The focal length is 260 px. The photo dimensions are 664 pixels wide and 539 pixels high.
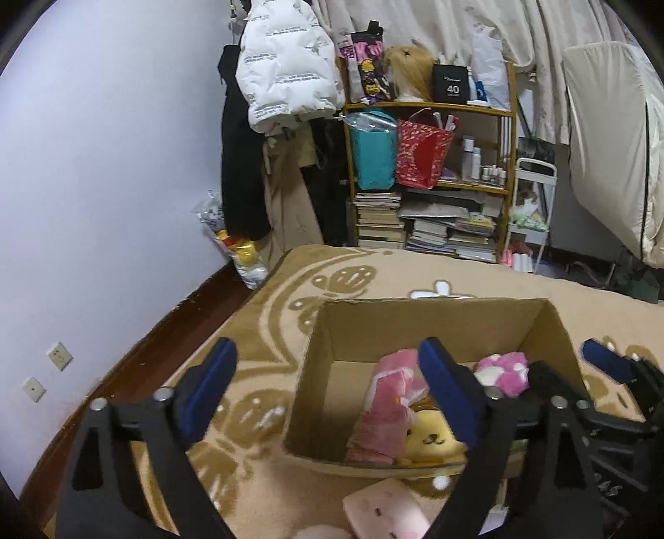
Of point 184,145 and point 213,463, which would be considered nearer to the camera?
point 213,463

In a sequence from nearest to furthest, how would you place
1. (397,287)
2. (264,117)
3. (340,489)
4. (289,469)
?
(340,489) < (289,469) < (397,287) < (264,117)

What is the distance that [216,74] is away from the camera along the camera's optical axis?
87.5cm

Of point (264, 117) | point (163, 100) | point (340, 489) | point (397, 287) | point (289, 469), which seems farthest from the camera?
point (163, 100)

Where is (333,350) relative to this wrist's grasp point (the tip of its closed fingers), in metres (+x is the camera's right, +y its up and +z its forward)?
(0.006, -0.058, 0.154)

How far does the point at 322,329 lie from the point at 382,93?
982 millimetres

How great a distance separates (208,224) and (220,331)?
736 millimetres

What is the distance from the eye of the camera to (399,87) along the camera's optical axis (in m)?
0.818

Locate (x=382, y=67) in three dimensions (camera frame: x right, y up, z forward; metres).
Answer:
(0.218, 0.820, 0.776)

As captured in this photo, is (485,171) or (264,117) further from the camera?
(485,171)

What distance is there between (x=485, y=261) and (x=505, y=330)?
0.941 m

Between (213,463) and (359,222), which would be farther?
(359,222)

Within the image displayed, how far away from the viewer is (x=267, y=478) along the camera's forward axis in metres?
0.189

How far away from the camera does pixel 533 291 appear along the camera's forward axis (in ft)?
1.188

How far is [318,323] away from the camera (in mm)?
226

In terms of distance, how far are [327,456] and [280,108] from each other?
0.793 meters

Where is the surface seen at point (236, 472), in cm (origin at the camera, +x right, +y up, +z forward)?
(-9.8, -21.6, 19.5)

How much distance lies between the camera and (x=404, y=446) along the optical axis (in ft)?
0.567

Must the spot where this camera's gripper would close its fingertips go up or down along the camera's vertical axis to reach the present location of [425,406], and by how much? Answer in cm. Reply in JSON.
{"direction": "down", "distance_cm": 9.8}

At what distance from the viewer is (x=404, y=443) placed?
0.573ft

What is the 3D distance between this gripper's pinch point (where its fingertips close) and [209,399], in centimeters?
7.0

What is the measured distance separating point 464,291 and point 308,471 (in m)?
0.361

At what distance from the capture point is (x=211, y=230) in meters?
1.109

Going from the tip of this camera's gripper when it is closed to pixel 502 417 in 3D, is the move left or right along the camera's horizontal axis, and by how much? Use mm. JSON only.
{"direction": "right", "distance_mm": 53}

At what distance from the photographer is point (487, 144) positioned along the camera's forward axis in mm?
919

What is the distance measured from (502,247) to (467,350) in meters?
0.933

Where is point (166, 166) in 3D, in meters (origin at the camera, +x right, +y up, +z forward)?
(-0.660, 0.425, 0.829)
